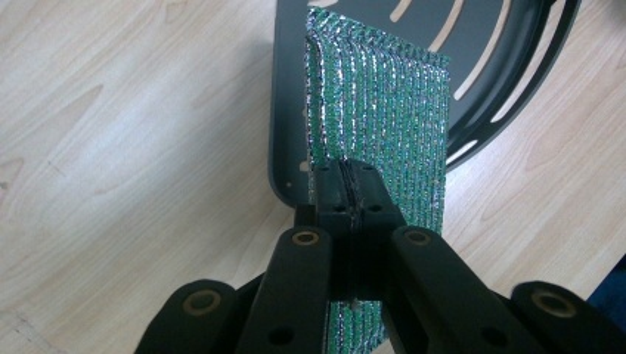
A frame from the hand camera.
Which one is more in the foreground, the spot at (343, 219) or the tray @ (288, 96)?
The spot at (343, 219), by the look of it.
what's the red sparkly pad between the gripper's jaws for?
it's green and silver, not red, and looks like a scouring pad
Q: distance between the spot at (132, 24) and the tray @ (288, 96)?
About 4.8 inches.
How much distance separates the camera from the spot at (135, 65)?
The spot at (135, 65) sits about 8.9 inches away.
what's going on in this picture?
a black gripper is holding a sparkly green and silver pad over a dark grey slotted rack or tray on a light wood-look surface.
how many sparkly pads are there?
there's one sparkly pad.
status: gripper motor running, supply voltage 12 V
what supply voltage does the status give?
12 V
